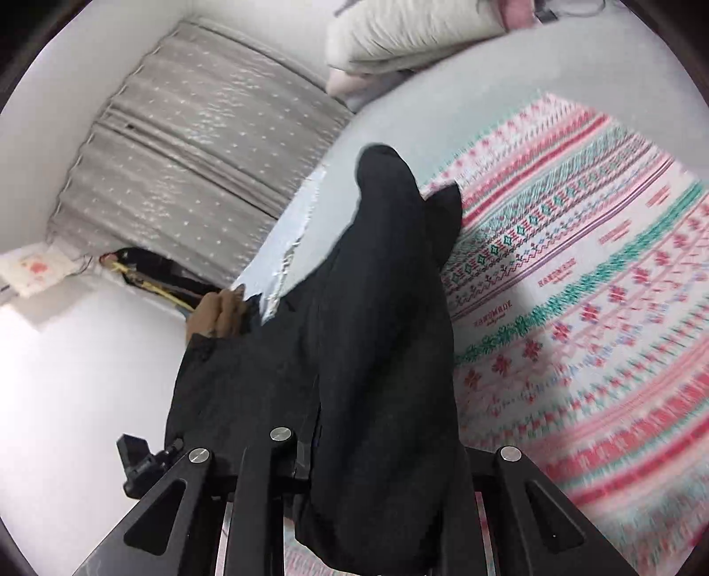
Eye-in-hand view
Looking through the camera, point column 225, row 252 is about 8 feet away.
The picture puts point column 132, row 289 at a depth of 7 feet.
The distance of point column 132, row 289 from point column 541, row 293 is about 10 feet.
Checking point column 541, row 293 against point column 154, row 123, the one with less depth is point column 541, row 293.
